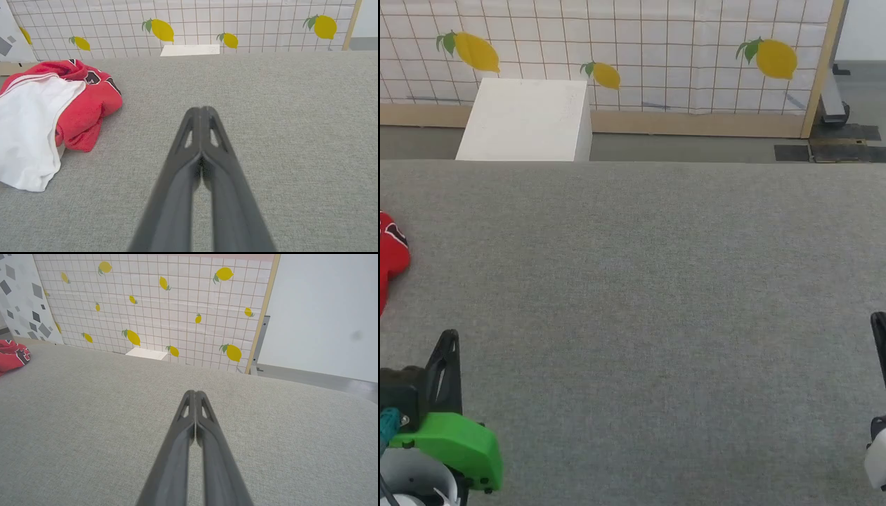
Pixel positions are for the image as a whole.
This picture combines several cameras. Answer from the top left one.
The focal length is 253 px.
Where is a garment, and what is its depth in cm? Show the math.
Position in the image: (43, 121)
Endpoints: (6, 184), (42, 74)
Apparent size = √((42 - 6)² + (184 - 74)²) = 116 px
Physical size ≈ 12.2 cm
Distance = focal length · physical size / apparent size = 253 · 12.2 / 116 = 26.6 cm
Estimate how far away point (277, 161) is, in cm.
24.7
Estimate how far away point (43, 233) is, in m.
0.21
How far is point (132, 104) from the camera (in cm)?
33.8
